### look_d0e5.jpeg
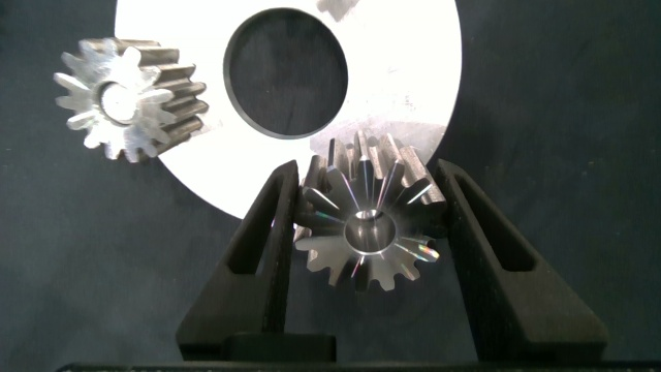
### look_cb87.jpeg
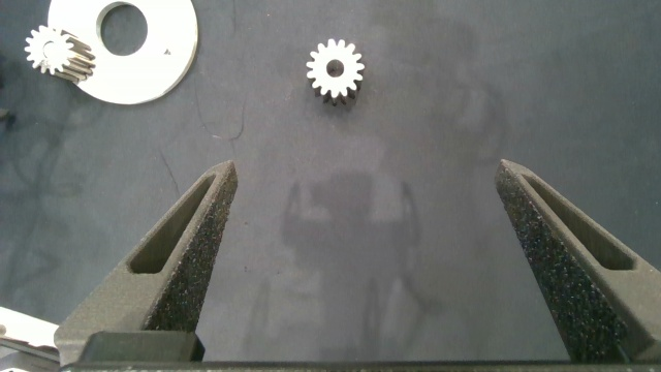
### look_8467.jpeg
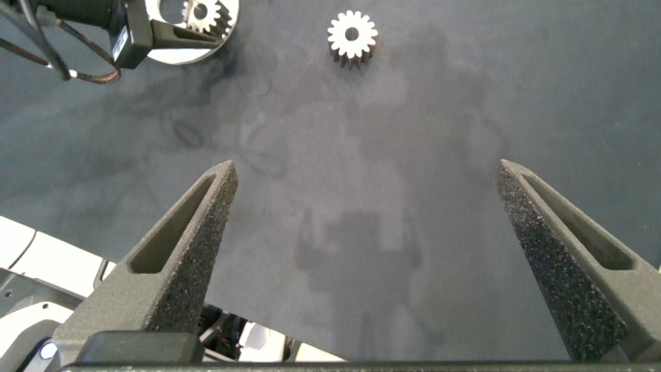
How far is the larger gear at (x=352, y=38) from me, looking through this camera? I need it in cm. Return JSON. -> {"result_cm": 35.6}
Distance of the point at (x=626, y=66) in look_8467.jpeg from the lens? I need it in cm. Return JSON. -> {"result_cm": 35.4}
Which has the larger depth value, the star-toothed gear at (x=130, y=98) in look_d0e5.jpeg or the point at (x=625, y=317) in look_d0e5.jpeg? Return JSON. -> {"result": "point at (x=625, y=317) in look_d0e5.jpeg"}
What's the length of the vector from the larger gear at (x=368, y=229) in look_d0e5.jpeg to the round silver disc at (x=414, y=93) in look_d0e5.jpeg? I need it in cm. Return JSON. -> {"result_cm": 6.1}
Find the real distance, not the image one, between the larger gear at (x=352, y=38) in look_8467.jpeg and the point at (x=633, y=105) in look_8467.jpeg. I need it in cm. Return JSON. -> {"result_cm": 30.5}
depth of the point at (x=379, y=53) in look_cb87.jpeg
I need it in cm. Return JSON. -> {"result_cm": 31.5}
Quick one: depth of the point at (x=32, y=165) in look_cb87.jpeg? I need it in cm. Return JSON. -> {"result_cm": 32.9}
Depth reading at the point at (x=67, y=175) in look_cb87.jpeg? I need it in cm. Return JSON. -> {"result_cm": 32.8}
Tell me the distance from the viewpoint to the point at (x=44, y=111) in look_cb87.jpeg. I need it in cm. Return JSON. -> {"result_cm": 32.6}
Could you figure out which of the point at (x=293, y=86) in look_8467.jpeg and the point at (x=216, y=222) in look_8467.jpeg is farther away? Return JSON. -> {"result": "point at (x=293, y=86) in look_8467.jpeg"}
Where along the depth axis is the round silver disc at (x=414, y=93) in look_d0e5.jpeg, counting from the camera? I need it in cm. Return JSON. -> {"result_cm": 13.3}
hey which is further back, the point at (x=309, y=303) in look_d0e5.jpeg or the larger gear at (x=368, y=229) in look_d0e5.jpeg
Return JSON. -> {"result": "point at (x=309, y=303) in look_d0e5.jpeg"}
